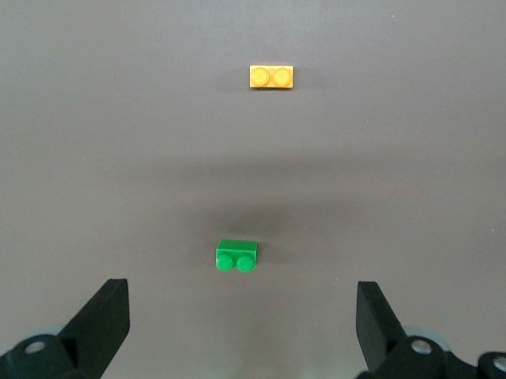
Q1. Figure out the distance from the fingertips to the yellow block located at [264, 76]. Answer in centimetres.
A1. 42.0

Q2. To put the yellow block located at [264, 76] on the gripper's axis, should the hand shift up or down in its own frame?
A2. up

